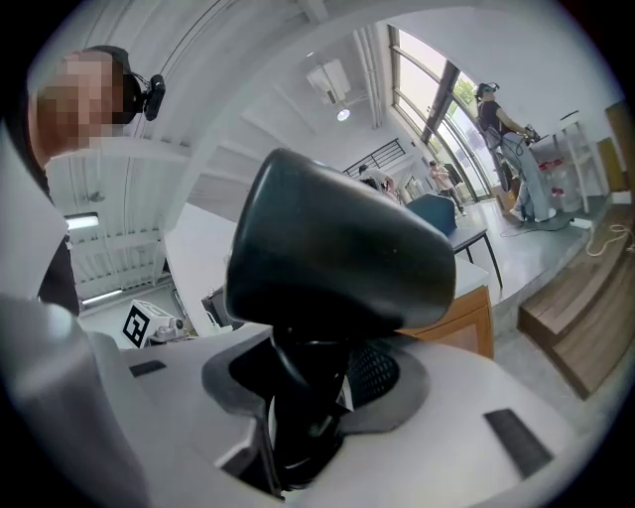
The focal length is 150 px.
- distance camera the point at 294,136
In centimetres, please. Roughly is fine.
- 553 cm
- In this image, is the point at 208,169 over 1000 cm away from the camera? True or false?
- false
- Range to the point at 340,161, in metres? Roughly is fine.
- 6.06 m
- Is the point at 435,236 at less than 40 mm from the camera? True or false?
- false
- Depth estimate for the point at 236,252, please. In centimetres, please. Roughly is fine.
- 7 cm
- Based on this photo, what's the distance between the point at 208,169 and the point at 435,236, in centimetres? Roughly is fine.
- 718 cm
